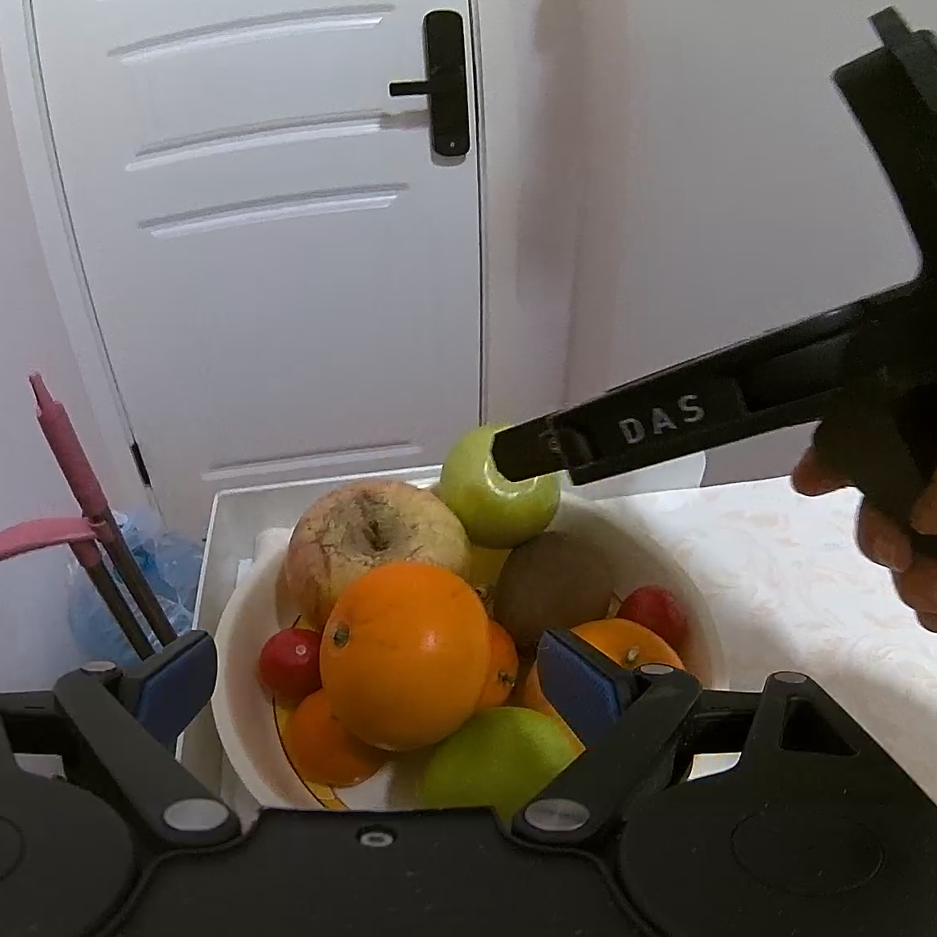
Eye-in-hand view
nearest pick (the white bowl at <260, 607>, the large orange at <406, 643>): The large orange.
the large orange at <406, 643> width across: 4.9 centimeters.
